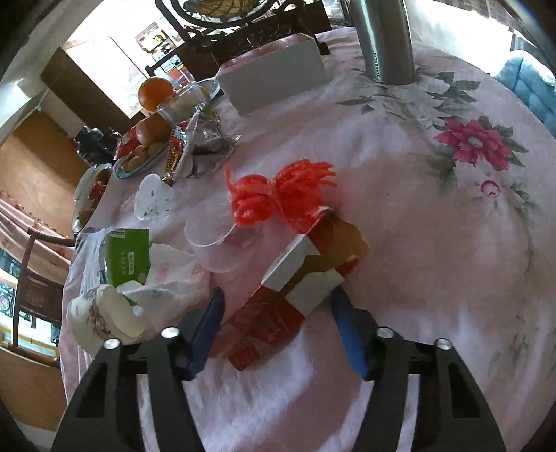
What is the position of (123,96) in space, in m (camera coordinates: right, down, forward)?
(-1.705, -1.543, 1.488)

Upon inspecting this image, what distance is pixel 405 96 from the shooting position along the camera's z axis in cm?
17.3

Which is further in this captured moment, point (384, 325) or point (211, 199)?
point (211, 199)

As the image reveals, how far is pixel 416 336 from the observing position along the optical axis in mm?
92

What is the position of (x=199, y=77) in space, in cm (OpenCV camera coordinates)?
(-39.9, -80.6, 80.3)

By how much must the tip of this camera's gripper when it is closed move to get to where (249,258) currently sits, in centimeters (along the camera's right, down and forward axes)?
(-2.3, -2.0, 2.8)

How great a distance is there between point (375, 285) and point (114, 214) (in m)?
0.42

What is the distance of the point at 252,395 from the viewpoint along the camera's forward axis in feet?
0.37

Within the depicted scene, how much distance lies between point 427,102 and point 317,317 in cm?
24.5

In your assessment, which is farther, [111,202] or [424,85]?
[111,202]

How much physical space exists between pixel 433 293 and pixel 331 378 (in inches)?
3.01

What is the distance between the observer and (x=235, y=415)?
108 millimetres

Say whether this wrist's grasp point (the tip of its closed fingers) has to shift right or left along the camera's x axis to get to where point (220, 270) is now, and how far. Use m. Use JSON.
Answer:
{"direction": "left", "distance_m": 0.047}

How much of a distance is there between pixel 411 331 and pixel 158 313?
0.544 feet

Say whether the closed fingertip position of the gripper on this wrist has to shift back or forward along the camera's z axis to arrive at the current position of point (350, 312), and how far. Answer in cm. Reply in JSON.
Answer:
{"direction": "back", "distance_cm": 4.0}

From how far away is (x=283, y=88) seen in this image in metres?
0.24

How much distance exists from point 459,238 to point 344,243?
0.268ft

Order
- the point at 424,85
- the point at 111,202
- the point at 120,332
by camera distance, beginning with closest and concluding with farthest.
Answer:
the point at 120,332
the point at 424,85
the point at 111,202

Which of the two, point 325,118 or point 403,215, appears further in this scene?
point 325,118

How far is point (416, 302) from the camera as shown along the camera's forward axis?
0.10 metres

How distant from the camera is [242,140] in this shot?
0.765 ft

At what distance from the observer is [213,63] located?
767 millimetres

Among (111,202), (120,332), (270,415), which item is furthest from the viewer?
(111,202)

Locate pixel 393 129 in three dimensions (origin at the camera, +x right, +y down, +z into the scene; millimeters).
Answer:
(104, -98, 157)

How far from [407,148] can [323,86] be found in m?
0.16

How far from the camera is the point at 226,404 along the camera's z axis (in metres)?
0.11

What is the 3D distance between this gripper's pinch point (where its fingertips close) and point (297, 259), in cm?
3.4
